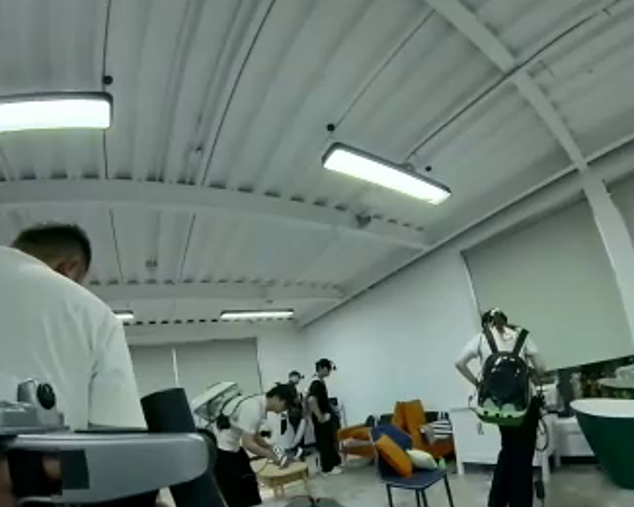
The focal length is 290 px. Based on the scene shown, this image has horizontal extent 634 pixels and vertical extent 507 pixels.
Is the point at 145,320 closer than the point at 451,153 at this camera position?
No

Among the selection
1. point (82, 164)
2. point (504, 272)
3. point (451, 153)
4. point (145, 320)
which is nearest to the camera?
point (82, 164)

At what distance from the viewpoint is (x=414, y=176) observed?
2108mm

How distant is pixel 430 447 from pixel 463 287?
1846 millimetres

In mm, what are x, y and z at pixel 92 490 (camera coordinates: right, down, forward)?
(-102, 94, 81)

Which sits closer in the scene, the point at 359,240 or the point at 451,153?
the point at 451,153

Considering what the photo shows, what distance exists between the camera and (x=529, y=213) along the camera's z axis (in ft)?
8.81

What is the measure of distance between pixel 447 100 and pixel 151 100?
5.847ft

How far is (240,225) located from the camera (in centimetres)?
281.5

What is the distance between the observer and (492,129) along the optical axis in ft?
7.05

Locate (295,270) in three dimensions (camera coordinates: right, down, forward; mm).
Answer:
(-280, 211, 3889)

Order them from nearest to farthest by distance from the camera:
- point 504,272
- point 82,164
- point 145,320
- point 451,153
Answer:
point 82,164, point 451,153, point 504,272, point 145,320

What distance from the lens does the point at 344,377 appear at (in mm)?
4622

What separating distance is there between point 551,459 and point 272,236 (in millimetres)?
3514

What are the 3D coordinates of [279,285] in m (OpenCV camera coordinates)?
(-0.522, 0.441, 4.143)

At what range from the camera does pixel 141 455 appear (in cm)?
10.5

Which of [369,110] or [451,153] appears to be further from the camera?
[451,153]

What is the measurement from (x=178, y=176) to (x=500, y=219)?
9.988ft

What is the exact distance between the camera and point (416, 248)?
3311 mm

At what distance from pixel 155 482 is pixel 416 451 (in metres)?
2.20

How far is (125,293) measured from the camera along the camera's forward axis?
3.13 metres

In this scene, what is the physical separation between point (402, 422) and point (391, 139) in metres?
2.76

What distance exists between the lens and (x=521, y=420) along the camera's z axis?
1216 millimetres
